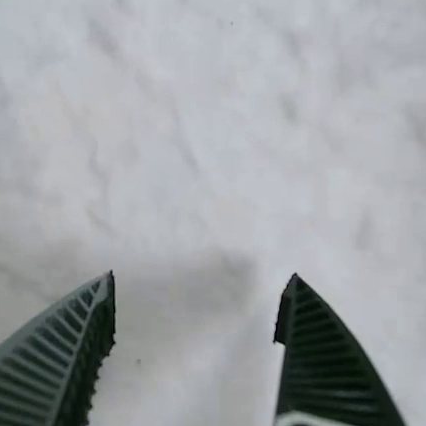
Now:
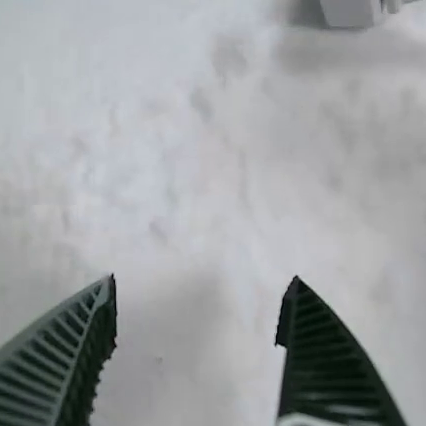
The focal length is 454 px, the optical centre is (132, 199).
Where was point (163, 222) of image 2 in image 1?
[99, 204]
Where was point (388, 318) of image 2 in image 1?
[372, 258]
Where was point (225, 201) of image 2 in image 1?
[165, 163]
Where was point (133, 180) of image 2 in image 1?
[49, 161]
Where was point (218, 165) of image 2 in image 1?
[145, 119]
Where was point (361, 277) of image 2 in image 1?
[337, 219]
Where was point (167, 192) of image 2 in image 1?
[94, 167]
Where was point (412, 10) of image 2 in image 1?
out of view
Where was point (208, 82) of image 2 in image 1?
[104, 5]
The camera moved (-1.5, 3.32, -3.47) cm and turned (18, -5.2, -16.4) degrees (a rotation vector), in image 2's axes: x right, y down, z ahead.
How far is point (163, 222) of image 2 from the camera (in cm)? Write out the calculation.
Same point in image 1: (99, 204)
Lens distortion: small
Without the rotation = (99, 204) rotated by (-18, 5.2, 16.4) degrees = (118, 346)
Shift in y = 346 - 222 = 124 px
Pixels from centre = 346 - 199 = 147 px
Depth = (focal length · move down - pixels from centre · move ahead) / shift = (454 · 3.32 - 147 · (-3.47)) / 124 = (1507.28 - (-510.09)) / 124 = 2017.37 / 124 = 16.3 cm
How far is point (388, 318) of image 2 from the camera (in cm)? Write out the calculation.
Same point in image 1: (372, 258)
Lens distortion: small
Without the rotation = (372, 258) rotated by (-18, 5.2, 16.4) degrees = (408, 510)
Shift in y = 510 - 318 = 192 px
Pixels from centre = 510 - 199 = 311 px
Depth = (focal length · move down - pixels from centre · move ahead) / shift = (454 · 3.32 - 311 · (-3.47)) / 192 = (1507.28 - (-1079.17)) / 192 = 2586.45 / 192 = 13.5 cm
